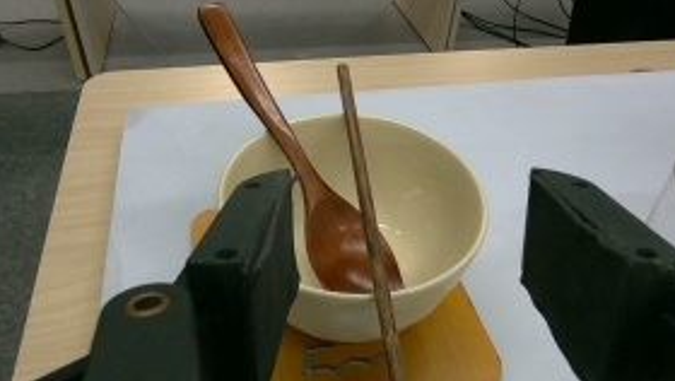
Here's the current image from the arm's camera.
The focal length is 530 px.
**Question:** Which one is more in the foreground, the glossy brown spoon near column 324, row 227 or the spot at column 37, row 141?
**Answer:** It looks like the glossy brown spoon near column 324, row 227 is nearer.

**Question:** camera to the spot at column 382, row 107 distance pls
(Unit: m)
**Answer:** Close to 0.418 metres.

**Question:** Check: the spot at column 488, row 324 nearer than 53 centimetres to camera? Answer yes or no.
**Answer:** yes

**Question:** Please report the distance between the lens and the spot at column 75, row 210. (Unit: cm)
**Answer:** That's 34.4 centimetres.

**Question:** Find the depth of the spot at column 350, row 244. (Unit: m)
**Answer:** The depth is 0.250 metres.

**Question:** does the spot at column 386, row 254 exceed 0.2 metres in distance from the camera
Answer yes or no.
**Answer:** yes

